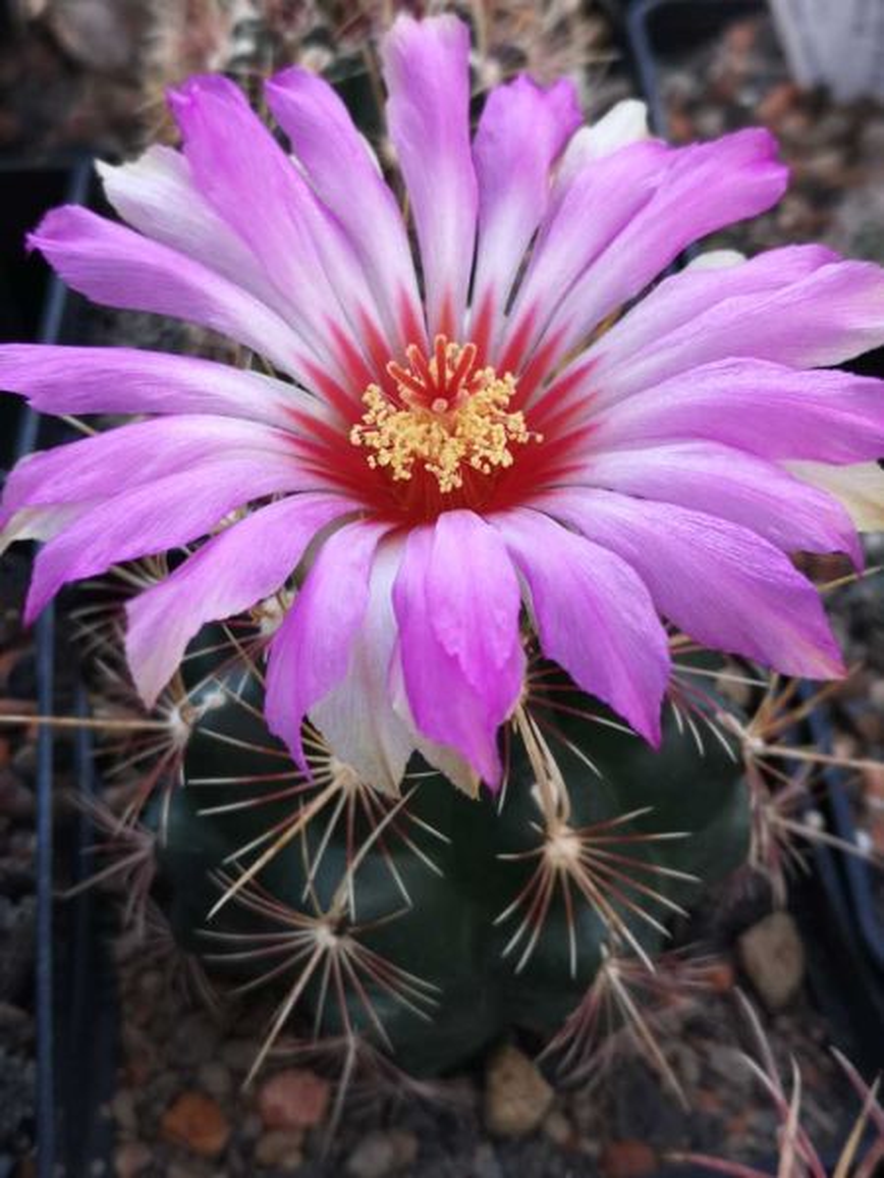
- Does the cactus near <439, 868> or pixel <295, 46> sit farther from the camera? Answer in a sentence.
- Between the cactus near <439, 868> and pixel <295, 46>, the more distant from the lens is pixel <295, 46>.
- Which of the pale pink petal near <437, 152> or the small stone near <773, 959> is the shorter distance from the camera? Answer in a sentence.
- Of the two, the pale pink petal near <437, 152> and the small stone near <773, 959>, the one nearest the camera is the pale pink petal.
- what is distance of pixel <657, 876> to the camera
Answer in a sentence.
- From the viewpoint of this photo, pixel <657, 876> is 20.0 cm away.
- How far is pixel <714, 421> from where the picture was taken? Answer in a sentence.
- The distance from the camera to pixel <714, 421> is 16.8 cm.
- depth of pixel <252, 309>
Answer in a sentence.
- Pixel <252, 309> has a depth from the camera of 18.5 cm.
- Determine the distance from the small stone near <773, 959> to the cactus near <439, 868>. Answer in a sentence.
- In the real scene, the small stone near <773, 959> and the cactus near <439, 868> are separated by 5.6 cm, point to point.
